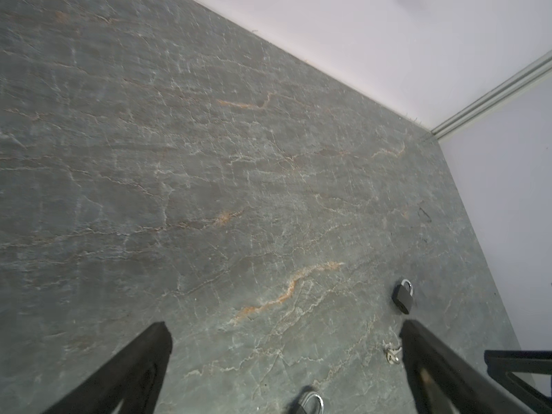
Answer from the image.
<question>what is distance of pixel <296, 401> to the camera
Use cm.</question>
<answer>24.1 centimetres.</answer>
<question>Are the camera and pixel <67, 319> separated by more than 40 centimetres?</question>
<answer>No.</answer>
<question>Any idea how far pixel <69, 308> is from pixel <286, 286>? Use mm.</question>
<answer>200 millimetres.</answer>
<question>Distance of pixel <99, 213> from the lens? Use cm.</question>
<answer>21.8 centimetres.</answer>
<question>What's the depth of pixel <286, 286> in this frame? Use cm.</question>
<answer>28.4 centimetres.</answer>
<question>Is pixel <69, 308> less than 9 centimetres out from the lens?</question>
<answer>No.</answer>
